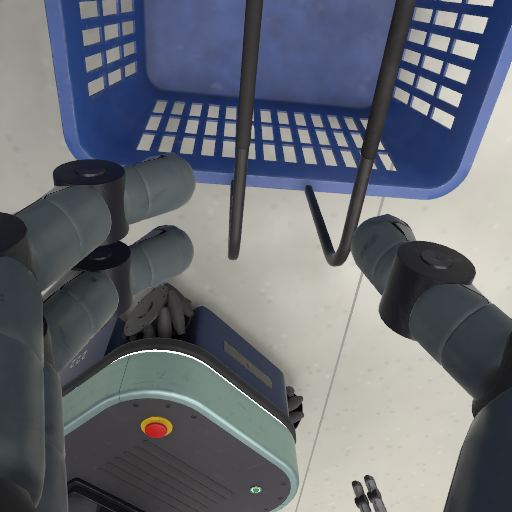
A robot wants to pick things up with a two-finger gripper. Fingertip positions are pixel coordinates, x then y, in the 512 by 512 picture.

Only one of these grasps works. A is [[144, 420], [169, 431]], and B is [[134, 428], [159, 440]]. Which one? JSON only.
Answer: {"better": "A", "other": "slips"}

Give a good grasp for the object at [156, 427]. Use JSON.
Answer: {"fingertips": [[134, 415], [176, 436]]}

